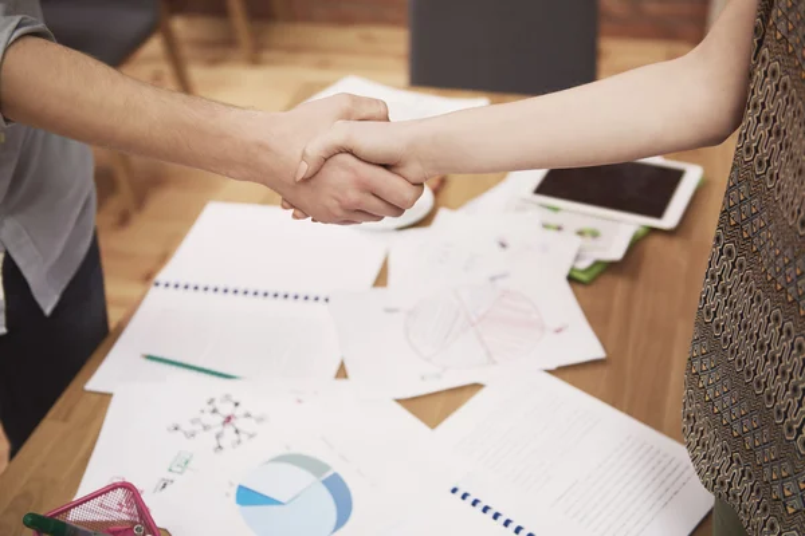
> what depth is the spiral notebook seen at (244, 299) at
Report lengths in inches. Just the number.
66.2
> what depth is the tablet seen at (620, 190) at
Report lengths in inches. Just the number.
70.4
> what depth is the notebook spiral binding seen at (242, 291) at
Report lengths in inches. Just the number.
66.6
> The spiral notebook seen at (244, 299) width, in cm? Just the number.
24.0
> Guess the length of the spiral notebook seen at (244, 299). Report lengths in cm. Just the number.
43.4
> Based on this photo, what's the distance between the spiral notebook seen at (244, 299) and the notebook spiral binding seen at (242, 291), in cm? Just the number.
1.7
